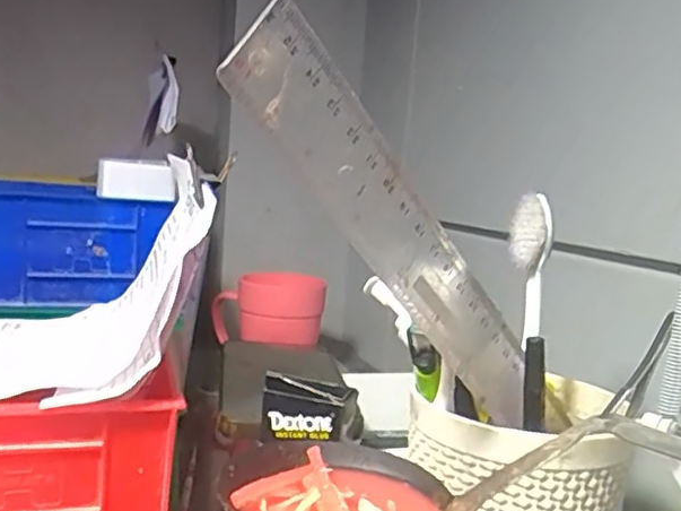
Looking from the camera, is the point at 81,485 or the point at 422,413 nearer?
the point at 422,413

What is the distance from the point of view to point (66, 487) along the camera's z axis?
0.34 metres

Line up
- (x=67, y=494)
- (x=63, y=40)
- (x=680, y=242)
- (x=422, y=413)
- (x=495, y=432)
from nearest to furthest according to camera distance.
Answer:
(x=495, y=432) < (x=422, y=413) < (x=67, y=494) < (x=680, y=242) < (x=63, y=40)

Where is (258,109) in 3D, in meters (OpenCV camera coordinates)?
(-0.020, -0.036, 0.176)

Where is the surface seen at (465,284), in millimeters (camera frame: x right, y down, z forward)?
(42, 10, 236)

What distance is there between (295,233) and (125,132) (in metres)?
0.21

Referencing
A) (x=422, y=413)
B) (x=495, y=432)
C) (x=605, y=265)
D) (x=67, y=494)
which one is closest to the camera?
(x=495, y=432)

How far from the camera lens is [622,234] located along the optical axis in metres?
0.42

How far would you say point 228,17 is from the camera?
0.81 m

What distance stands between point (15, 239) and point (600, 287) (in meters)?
0.41

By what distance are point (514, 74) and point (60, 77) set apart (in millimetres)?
484

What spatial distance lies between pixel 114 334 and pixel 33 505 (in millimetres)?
107

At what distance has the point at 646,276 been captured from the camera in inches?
17.14

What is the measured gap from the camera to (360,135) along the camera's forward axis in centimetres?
19.7

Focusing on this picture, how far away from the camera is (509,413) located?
26.6cm

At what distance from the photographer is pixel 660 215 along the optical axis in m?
0.38

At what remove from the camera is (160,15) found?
0.78 meters

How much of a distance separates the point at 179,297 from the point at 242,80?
170 mm

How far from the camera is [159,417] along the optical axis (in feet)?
1.12

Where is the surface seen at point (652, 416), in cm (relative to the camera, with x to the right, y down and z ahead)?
(13.2, 6.8, 29.2)

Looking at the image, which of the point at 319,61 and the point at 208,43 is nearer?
the point at 319,61

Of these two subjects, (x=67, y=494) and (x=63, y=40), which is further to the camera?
(x=63, y=40)

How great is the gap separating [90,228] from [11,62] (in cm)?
34.6
